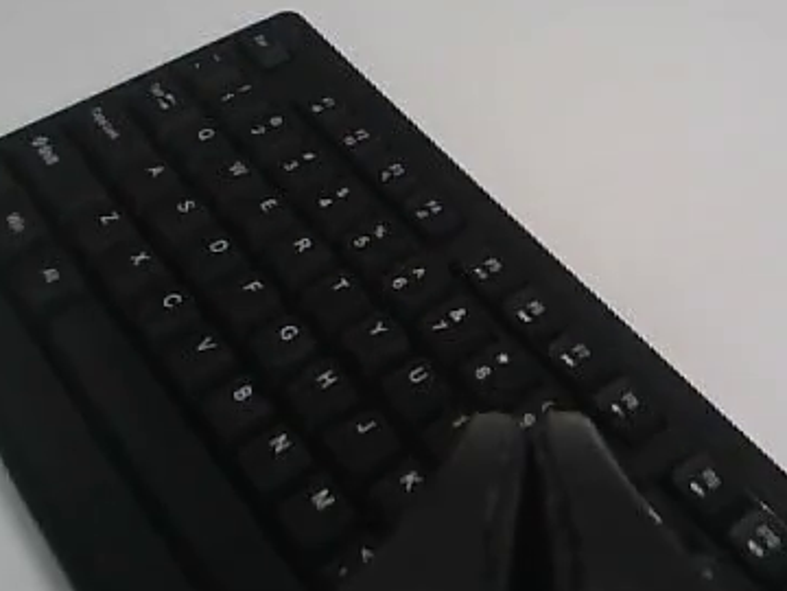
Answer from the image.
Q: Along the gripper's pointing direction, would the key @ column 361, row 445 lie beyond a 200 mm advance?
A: nope
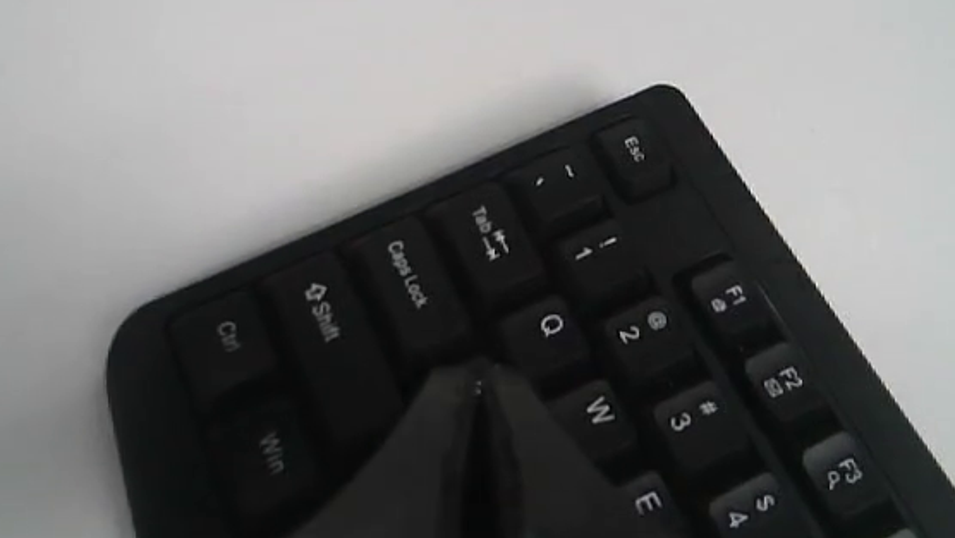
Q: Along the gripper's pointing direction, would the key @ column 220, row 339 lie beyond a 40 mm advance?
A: yep
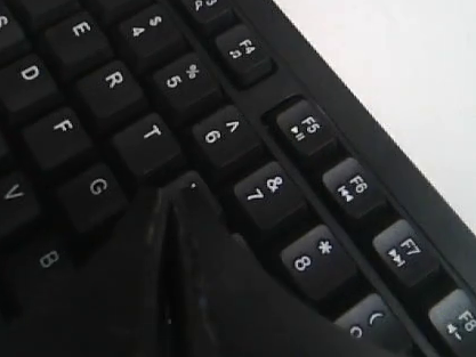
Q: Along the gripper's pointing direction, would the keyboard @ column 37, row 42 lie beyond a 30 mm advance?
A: yep
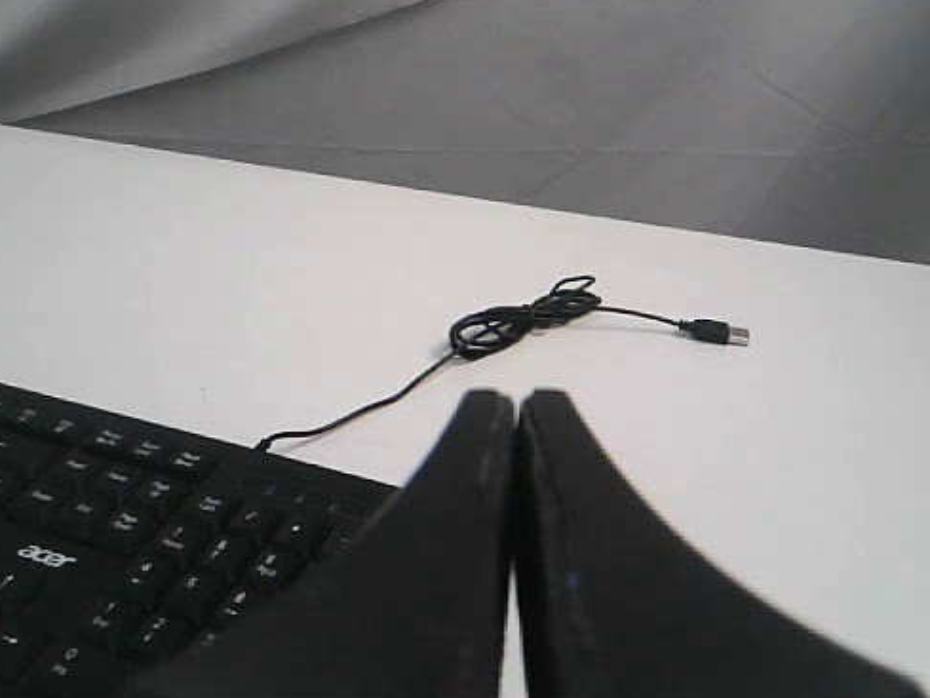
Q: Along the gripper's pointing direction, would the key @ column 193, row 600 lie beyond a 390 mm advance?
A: nope
